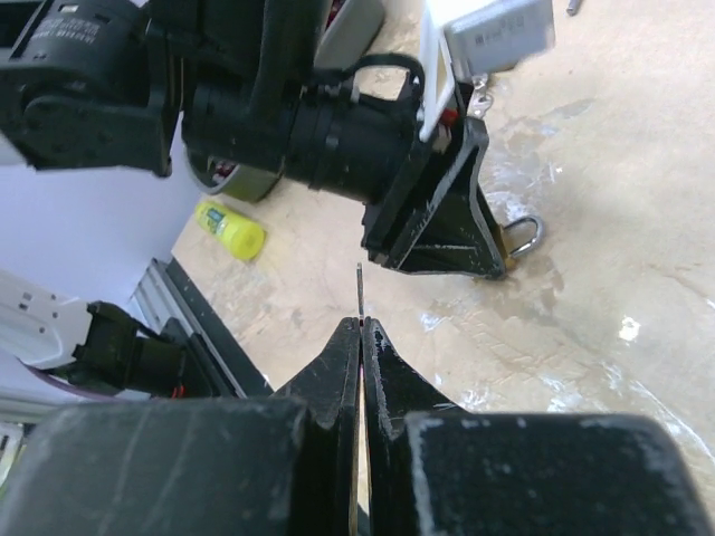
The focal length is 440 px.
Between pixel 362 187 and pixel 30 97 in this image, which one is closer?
pixel 30 97

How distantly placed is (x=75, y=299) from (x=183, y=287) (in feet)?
0.751

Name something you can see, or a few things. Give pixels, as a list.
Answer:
- key (360, 293)

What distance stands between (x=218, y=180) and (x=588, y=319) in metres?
0.493

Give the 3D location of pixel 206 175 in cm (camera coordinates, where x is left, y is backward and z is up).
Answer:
(23.2, -63.5, 14.3)

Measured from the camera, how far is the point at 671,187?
25.6cm

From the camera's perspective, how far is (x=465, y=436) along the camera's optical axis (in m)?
0.032

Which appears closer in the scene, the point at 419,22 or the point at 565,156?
the point at 565,156

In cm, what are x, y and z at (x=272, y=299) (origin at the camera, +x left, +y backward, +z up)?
(10.5, -49.1, -2.8)

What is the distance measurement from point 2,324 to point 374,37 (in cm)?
50.3

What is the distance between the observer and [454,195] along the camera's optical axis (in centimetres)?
24.0

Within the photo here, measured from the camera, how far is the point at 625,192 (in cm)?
27.2

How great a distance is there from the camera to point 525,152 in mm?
334

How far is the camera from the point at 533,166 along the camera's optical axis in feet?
1.065

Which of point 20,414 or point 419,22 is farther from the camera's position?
point 20,414

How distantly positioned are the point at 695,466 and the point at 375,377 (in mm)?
202

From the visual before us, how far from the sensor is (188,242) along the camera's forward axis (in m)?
0.709

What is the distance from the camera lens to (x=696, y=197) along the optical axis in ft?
0.804
